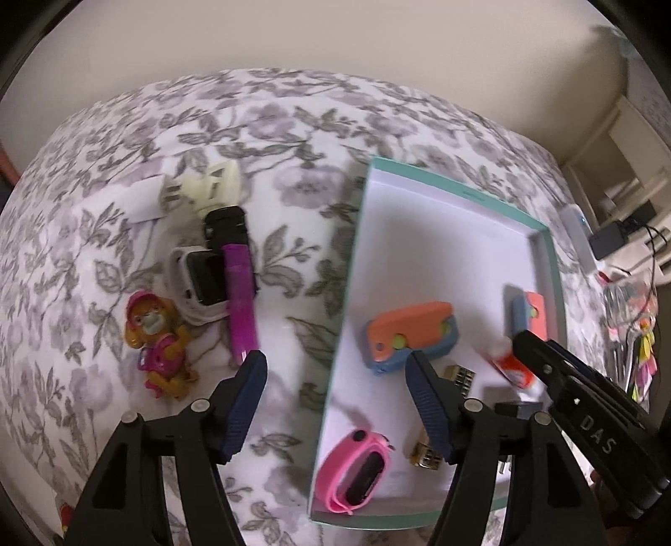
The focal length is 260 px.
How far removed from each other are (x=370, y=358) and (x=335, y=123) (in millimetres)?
267

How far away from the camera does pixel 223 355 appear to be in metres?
0.170

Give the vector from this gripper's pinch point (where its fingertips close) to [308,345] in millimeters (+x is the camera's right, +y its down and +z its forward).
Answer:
(-18, 6, 51)

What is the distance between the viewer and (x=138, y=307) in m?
0.142

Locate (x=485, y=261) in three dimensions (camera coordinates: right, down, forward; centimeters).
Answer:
(15.0, -2.6, 22.3)

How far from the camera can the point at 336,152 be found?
0.249 m

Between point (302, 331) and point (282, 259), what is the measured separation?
0.196ft

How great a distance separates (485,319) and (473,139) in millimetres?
281

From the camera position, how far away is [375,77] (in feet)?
1.088

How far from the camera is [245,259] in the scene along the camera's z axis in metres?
0.165

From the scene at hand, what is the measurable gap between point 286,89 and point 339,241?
275 millimetres

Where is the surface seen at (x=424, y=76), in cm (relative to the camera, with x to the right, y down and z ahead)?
(15.6, -36.8, 31.4)

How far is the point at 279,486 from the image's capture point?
0.142m

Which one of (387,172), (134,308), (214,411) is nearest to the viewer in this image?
(214,411)

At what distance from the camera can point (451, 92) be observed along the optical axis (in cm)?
33.0

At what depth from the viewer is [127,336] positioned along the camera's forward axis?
139mm

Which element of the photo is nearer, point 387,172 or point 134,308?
point 134,308

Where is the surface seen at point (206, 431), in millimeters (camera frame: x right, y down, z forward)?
(-41, 46, 67)

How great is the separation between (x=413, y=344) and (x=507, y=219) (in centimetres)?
19.7

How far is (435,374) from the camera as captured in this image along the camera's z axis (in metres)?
0.093

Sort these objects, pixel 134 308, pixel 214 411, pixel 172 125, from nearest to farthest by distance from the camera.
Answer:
pixel 214 411
pixel 134 308
pixel 172 125

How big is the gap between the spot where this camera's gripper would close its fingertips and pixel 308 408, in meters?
0.063

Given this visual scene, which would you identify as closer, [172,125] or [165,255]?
[165,255]

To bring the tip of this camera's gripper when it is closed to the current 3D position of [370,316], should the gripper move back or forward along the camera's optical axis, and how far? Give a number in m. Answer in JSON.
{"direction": "forward", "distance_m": 0.061}

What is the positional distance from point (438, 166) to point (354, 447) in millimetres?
296

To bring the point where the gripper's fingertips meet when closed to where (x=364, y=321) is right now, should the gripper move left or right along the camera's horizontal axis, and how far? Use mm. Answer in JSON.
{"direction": "right", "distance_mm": 22}

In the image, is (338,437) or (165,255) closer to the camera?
(338,437)
